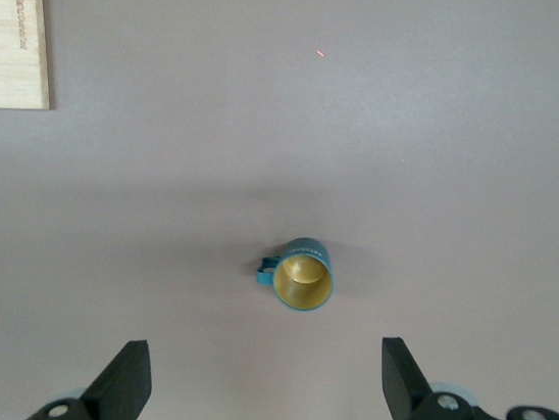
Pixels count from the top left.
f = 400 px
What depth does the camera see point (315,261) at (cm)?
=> The depth is 60.2 cm.
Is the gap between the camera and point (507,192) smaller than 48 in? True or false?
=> True.
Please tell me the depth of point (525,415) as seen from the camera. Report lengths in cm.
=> About 9.5 cm from the camera.
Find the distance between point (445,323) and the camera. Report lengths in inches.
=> 24.2 in or so.
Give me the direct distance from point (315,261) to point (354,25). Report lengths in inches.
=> Somewhere around 13.6 in.
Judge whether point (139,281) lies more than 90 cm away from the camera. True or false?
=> False.
